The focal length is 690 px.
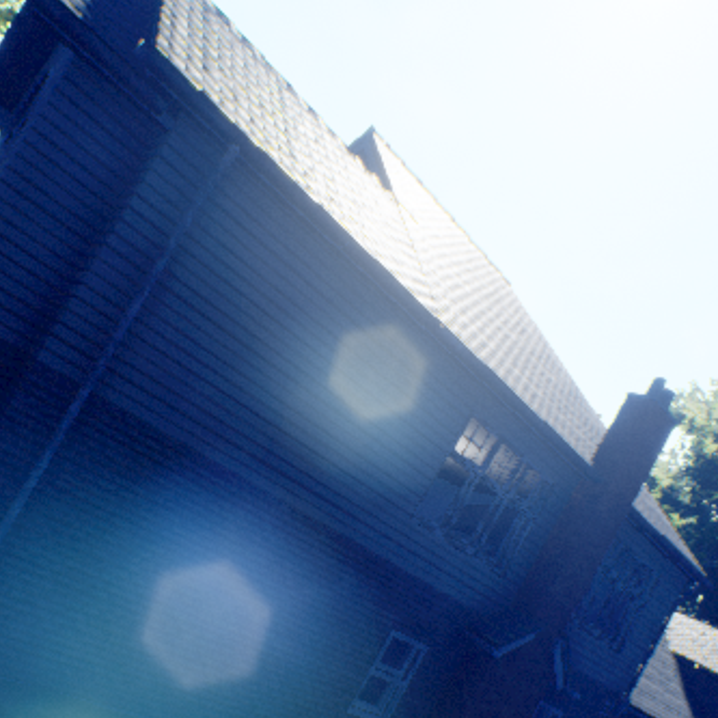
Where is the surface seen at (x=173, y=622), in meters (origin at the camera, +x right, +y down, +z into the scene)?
(-2.52, 3.56, 8.74)

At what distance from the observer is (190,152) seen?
27.3 feet

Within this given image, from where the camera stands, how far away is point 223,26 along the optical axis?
10.8 m

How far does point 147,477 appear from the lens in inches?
329

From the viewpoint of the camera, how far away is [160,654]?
867cm

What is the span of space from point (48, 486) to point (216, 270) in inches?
129

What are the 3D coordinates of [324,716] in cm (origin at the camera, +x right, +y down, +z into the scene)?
(-55, 587, 1050)

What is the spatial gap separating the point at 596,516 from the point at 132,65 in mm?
10476

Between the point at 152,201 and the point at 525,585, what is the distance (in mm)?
9509

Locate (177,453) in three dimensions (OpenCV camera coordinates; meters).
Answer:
(-2.31, 1.22, 8.56)

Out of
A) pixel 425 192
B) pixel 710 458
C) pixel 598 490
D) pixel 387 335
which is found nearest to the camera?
pixel 387 335

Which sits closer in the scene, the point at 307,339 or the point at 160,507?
the point at 160,507

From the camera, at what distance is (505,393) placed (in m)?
11.3

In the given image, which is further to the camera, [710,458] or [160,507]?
[710,458]

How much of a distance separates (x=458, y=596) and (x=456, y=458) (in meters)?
2.61

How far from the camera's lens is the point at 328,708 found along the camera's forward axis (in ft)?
34.6

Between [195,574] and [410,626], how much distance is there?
4.35 meters

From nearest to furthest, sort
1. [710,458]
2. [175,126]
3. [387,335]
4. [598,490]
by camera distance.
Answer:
1. [175,126]
2. [387,335]
3. [598,490]
4. [710,458]

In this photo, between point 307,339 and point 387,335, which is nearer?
point 307,339

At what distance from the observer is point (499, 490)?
12.2 metres

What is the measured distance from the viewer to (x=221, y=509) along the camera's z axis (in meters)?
9.00

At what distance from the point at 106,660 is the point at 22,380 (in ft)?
12.4

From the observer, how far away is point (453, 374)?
1119 centimetres
